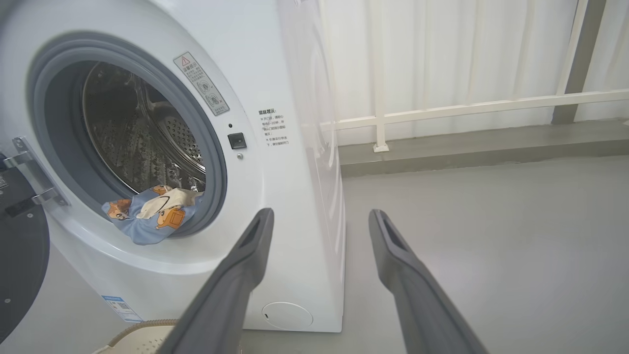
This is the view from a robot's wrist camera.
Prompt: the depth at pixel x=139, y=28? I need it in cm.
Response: 28.2 cm

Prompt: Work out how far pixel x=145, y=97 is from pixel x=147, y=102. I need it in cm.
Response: 1.4 cm

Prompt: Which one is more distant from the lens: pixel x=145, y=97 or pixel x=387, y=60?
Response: Pixel x=387, y=60

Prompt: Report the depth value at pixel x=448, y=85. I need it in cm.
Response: 110.2 cm

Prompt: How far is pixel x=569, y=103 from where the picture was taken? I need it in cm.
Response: 103.7 cm

